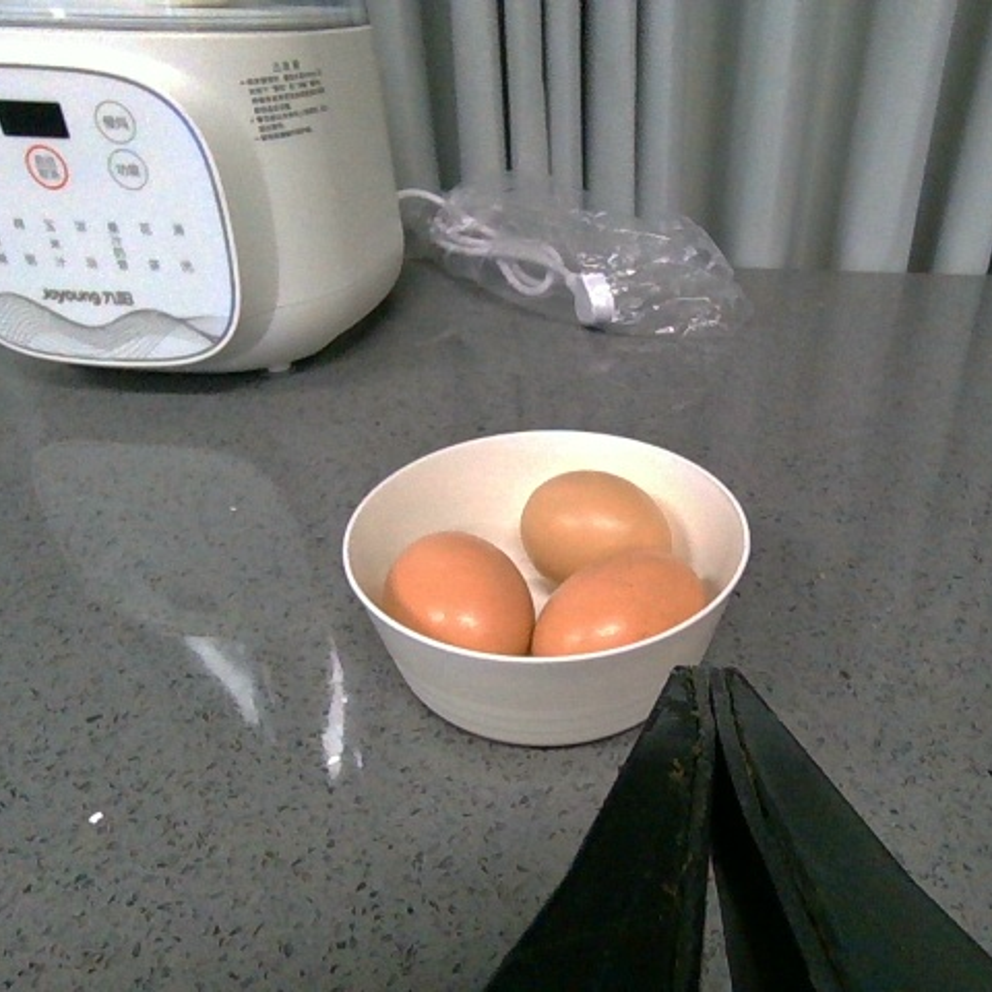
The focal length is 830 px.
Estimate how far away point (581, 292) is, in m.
0.518
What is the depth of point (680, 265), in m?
0.514
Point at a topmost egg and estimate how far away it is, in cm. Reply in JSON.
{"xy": [583, 517], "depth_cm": 26.3}
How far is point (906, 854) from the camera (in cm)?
20.4
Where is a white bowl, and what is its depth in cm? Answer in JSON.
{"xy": [474, 486], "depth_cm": 28.6}
